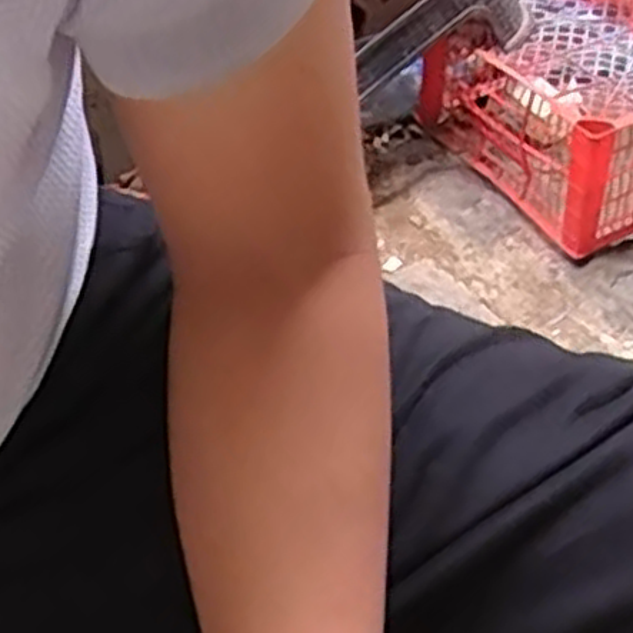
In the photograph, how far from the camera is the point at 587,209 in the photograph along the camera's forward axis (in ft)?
2.810

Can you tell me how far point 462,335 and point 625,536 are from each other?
123 mm

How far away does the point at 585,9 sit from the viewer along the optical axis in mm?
942

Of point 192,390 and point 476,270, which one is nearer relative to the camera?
point 192,390

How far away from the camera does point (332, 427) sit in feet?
1.193

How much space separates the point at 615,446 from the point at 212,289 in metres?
0.193

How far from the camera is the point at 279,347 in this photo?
36.1 cm

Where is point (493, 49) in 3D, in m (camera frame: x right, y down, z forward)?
(0.173, -0.260, 0.897)

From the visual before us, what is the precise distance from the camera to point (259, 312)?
362mm

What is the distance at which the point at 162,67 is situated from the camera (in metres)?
0.298

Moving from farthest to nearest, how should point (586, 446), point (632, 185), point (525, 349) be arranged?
point (632, 185)
point (525, 349)
point (586, 446)

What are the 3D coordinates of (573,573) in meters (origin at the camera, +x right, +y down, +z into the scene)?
(0.112, 0.112, 0.411)

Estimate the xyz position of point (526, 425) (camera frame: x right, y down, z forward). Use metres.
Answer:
(0.096, 0.049, 0.427)

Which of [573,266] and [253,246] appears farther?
[573,266]

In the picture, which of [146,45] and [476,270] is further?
[476,270]

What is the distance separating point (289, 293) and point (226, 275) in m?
0.026

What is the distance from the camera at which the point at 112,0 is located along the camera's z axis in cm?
27.5

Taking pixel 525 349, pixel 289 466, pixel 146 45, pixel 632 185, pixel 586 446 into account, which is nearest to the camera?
pixel 146 45

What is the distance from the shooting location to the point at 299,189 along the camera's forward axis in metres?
0.345

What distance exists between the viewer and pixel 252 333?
36.3 centimetres

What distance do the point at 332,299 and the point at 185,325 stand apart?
0.065m

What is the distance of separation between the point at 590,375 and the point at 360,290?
14.0cm

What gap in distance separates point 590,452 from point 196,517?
0.175 meters
